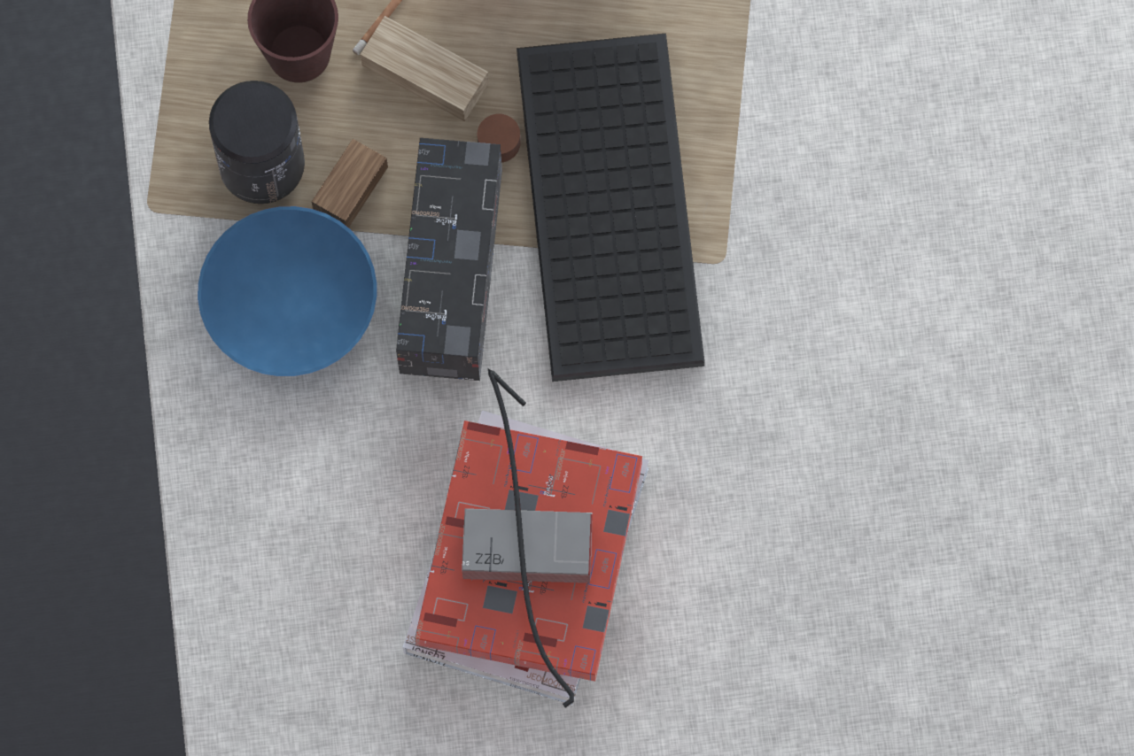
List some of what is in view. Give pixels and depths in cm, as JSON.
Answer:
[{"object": "can", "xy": [257, 142], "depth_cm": 388.2}]

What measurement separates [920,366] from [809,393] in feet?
0.32

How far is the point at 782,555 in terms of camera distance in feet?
12.75

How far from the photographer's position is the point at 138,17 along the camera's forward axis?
158.92 inches

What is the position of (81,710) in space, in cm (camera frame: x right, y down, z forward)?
(-48.9, 33.5, 467.5)

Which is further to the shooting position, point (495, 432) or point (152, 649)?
point (152, 649)

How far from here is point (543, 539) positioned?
3.81 meters

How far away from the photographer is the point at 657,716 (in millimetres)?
3845

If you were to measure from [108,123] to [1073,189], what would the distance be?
127.6 centimetres

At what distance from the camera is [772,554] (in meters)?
3.89

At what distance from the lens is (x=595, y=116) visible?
3.98 m

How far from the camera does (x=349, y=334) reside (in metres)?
3.93

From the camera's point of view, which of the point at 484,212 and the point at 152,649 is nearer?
the point at 484,212

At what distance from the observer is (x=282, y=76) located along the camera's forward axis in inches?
157.77

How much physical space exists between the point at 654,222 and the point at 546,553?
32.5 cm

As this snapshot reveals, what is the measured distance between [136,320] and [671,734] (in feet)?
3.78

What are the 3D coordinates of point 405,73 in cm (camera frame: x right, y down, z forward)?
(-13.9, -26.1, 398.8)
